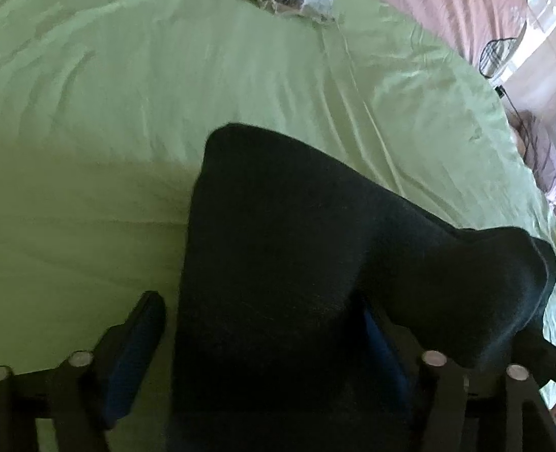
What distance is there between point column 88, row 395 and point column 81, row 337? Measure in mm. about 55 mm
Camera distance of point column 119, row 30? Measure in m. about 0.190 m
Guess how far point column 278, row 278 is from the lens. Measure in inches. about 4.2 in
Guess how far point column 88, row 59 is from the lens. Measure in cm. about 16.5 cm
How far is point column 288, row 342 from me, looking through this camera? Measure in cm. about 10.0 cm
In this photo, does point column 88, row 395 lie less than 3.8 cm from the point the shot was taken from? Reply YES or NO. NO
